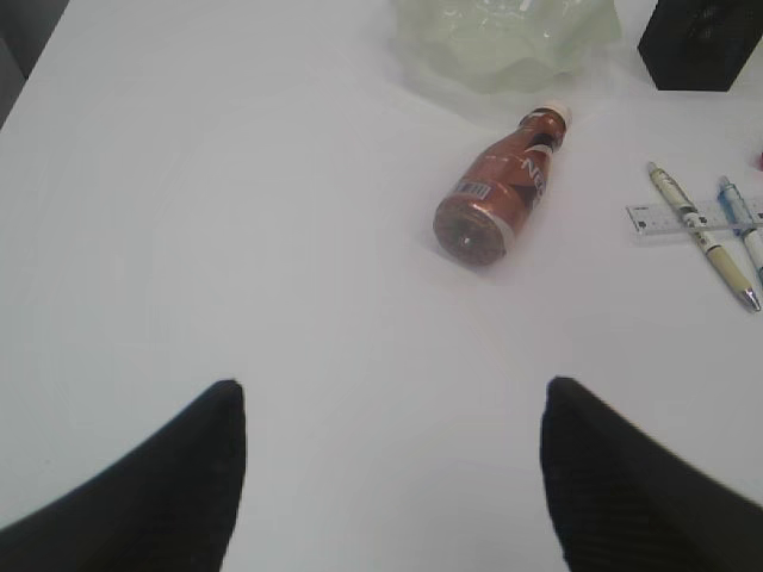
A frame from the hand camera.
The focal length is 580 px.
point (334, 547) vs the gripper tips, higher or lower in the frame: lower
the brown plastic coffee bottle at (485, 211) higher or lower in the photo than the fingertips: higher
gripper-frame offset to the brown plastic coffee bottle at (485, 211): 6.3 cm to the right, 3.1 cm down, 27.0 cm forward
